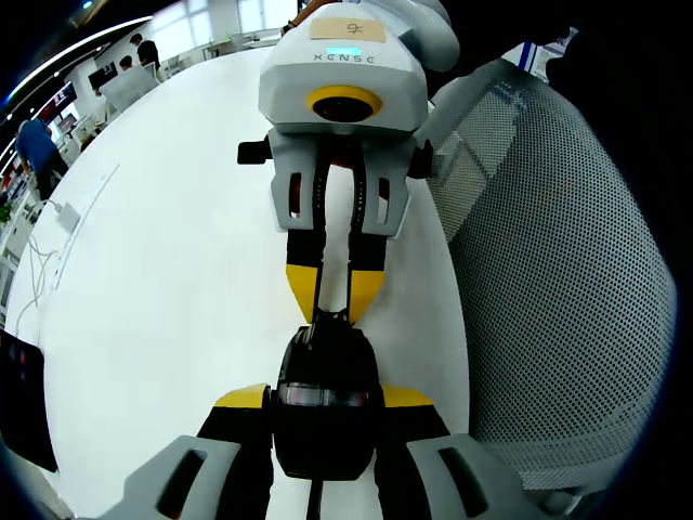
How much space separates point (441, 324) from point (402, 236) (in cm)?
8.9

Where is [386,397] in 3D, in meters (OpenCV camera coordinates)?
(0.022, 0.052, 0.085)

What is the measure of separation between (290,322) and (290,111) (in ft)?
0.47

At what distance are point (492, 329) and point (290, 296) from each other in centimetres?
18.2

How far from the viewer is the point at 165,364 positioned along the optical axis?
14.7cm

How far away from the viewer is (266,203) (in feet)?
0.73

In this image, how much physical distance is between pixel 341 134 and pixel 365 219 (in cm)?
5.4

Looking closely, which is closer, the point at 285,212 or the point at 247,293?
the point at 285,212

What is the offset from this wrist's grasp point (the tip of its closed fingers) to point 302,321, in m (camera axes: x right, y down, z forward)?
(-0.028, -0.022, 0.057)

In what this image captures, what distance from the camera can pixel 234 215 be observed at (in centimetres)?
21.6

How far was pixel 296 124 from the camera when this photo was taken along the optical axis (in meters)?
0.09

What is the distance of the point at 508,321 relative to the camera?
6.10 inches

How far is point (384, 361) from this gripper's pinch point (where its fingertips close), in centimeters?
5.7

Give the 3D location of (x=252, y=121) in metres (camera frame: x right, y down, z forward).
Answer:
(-0.138, -0.259, 0.312)

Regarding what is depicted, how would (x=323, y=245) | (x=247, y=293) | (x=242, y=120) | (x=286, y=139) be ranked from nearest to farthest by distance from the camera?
(x=286, y=139)
(x=323, y=245)
(x=247, y=293)
(x=242, y=120)

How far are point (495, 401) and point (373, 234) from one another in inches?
7.03

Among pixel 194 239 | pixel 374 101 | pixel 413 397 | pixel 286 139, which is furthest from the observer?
pixel 194 239

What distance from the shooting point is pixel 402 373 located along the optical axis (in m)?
0.16

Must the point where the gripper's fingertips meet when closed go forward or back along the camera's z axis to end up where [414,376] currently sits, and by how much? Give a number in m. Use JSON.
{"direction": "forward", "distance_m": 0.040}

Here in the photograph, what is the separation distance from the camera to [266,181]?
0.785 feet

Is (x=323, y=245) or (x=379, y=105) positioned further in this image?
(x=323, y=245)

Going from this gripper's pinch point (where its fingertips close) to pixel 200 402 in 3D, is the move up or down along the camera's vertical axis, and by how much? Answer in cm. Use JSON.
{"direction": "down", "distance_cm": 4.2}

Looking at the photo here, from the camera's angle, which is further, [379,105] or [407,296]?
[407,296]

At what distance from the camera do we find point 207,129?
30.9 centimetres

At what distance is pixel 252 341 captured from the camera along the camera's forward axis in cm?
16.3

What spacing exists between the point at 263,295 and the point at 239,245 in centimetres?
5.7

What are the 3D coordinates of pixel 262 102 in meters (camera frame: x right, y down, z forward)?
(-0.027, -0.066, 0.067)
